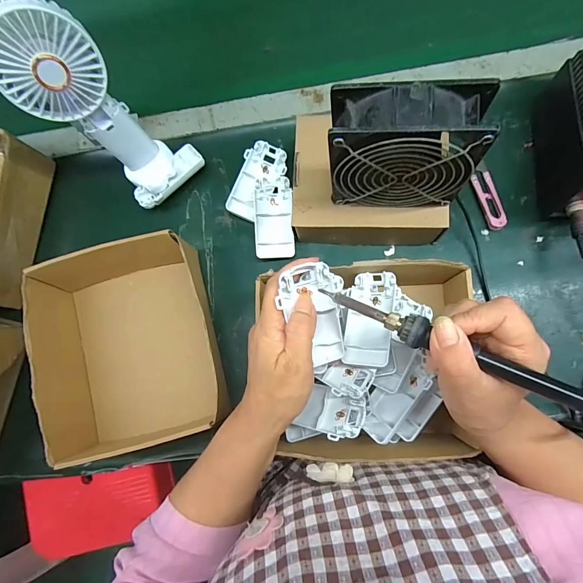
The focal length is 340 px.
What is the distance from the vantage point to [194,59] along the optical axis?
52.6 centimetres

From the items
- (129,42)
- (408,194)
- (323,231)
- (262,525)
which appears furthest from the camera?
(129,42)

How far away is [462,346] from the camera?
8.28 inches

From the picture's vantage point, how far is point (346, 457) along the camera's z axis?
317 mm

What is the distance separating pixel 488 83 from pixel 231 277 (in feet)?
0.992

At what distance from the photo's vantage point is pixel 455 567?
19.0 cm

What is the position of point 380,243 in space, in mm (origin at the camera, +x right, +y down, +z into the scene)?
(106, -55, 407)

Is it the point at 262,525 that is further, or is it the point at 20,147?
the point at 20,147

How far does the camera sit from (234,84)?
548 mm

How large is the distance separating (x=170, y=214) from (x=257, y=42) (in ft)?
1.021

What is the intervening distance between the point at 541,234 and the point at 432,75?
232 millimetres

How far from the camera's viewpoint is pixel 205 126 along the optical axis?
458 millimetres

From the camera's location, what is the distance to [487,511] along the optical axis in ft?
0.723

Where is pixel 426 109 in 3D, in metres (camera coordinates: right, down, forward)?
(0.096, -0.127, 0.250)

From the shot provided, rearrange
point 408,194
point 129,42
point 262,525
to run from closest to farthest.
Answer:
point 262,525 < point 408,194 < point 129,42

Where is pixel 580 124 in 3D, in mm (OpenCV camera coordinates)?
(277, -158, 333)

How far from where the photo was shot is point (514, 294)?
38.0 cm

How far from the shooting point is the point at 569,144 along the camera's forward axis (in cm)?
34.7

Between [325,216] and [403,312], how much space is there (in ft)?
0.433

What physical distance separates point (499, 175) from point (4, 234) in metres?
0.581

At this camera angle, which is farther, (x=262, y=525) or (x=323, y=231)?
(x=323, y=231)

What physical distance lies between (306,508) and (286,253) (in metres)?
0.264

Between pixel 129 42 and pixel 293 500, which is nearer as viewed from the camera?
pixel 293 500
